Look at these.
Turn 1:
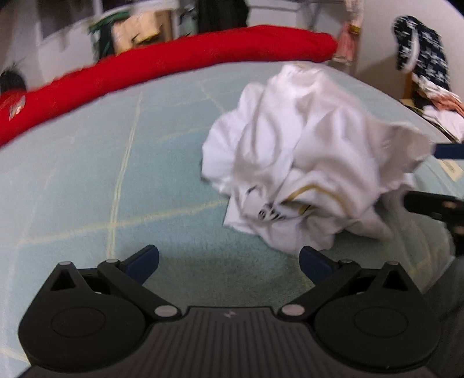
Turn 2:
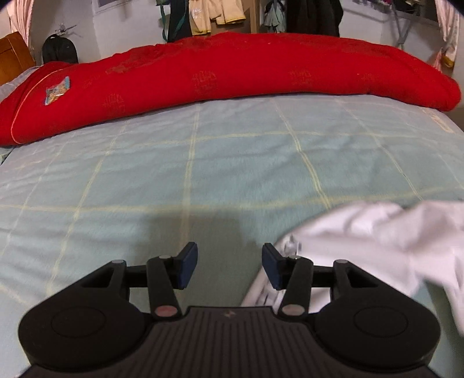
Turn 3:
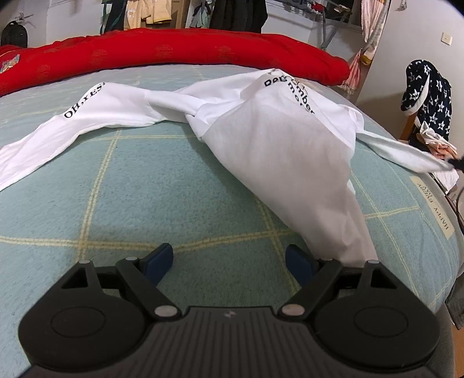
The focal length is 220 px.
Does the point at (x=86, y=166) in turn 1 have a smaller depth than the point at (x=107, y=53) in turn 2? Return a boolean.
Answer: true
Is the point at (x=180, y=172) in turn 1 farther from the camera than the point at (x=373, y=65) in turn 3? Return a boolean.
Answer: false
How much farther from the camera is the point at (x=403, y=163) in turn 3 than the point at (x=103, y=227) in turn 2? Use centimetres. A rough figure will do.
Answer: 13 cm
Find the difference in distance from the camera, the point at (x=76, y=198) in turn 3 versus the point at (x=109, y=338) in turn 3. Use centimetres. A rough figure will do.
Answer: 12 cm
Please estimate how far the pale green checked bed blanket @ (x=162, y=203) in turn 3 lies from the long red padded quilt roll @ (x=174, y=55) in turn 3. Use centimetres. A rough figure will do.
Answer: 55 cm
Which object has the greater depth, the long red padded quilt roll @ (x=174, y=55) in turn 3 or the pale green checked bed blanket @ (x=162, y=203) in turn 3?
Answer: the long red padded quilt roll
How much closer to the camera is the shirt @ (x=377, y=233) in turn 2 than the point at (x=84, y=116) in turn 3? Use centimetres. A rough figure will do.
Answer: 7 cm
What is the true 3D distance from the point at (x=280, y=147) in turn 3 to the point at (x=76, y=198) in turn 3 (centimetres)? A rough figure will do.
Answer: 18 cm
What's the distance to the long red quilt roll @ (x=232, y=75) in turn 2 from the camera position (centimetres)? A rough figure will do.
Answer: 38 cm
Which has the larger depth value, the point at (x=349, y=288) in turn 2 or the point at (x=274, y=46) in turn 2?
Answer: the point at (x=274, y=46) in turn 2
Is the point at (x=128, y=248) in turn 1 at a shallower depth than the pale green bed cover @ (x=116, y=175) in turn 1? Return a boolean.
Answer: true
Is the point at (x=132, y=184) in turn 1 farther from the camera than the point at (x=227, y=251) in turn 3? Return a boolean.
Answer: true
